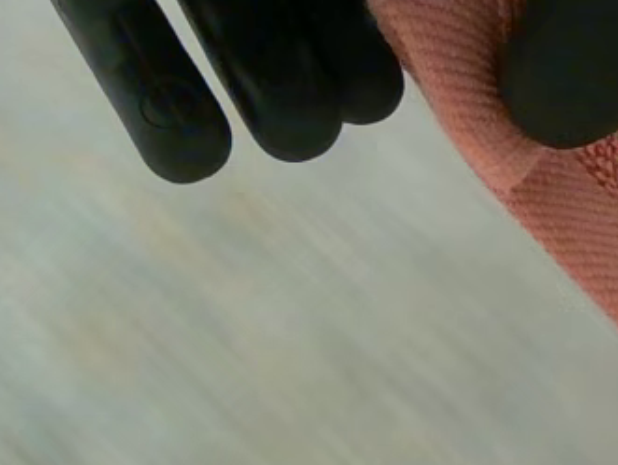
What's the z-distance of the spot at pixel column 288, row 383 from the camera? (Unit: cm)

Approx. 54.4 centimetres.

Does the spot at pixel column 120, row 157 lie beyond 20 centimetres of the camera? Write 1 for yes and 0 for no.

1

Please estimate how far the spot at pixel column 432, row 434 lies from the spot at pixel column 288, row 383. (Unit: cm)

Approx. 11.2 centimetres.

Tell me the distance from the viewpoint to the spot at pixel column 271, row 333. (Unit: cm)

Approx. 54.3 centimetres.

